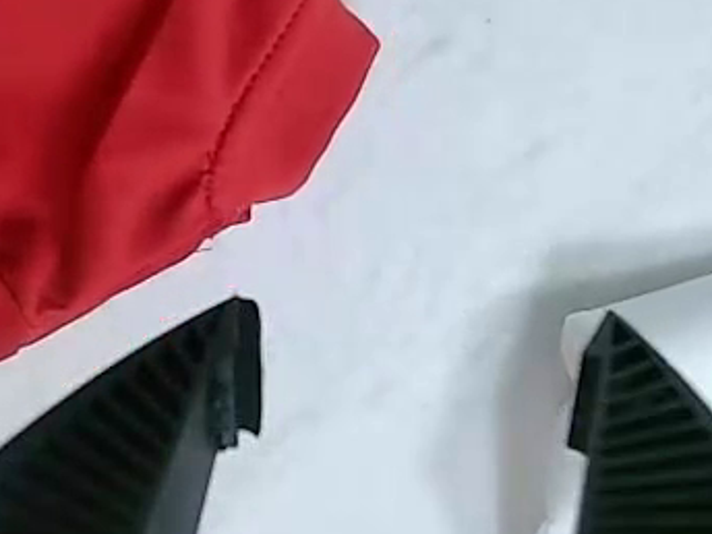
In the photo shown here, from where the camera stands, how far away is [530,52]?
0.826 ft

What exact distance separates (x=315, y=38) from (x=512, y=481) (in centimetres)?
15.0

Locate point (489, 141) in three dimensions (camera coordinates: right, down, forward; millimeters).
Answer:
(37, -35, 258)

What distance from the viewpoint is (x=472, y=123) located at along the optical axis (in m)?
0.255

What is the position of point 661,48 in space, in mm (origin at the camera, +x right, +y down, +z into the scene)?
(84, -60, 259)

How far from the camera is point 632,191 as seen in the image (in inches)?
10.69

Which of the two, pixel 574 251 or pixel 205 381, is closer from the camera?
pixel 205 381

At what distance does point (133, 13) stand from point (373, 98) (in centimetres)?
6.6

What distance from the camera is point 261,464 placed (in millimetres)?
276

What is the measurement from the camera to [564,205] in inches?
10.57

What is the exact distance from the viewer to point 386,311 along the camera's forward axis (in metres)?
0.268

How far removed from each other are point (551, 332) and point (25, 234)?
0.152 metres

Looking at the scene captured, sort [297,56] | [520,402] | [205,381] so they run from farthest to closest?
[520,402]
[297,56]
[205,381]

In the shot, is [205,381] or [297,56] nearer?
[205,381]

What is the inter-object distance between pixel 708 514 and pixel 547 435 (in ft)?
0.673

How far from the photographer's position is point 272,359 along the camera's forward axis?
0.265 meters

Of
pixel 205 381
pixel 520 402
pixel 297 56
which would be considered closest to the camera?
pixel 205 381

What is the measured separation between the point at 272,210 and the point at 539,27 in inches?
3.43

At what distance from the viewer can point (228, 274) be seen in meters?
0.254

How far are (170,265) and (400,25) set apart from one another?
0.290ft

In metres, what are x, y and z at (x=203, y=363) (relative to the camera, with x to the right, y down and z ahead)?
(-0.020, 0.012, 0.120)

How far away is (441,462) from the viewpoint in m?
0.288
